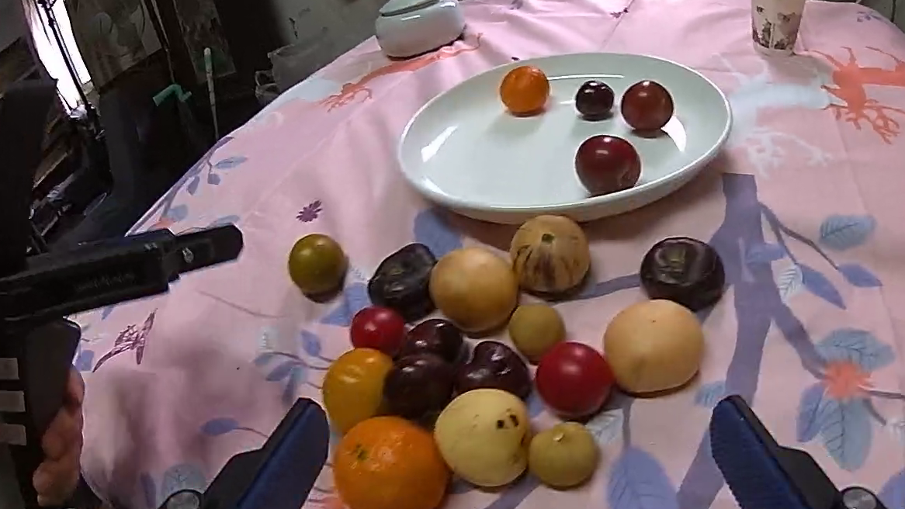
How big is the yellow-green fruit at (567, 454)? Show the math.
True span ≈ 2.7 cm
Endpoints: (530, 470), (595, 443)
Span in the image = √((595 − 530)² + (470 − 443)²) = 70 px
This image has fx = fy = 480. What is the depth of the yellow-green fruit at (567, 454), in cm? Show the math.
Distance = focal length × true span ÷ span in the image = 480 × 2.7 ÷ 70 = 18.5 cm
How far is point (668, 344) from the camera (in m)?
0.19
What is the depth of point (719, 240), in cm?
26.0
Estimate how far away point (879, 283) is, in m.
0.21
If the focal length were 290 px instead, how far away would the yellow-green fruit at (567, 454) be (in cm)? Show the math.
Distance = focal length × true span ÷ span in the image = 290 × 2.7 ÷ 70 = 11.2 cm
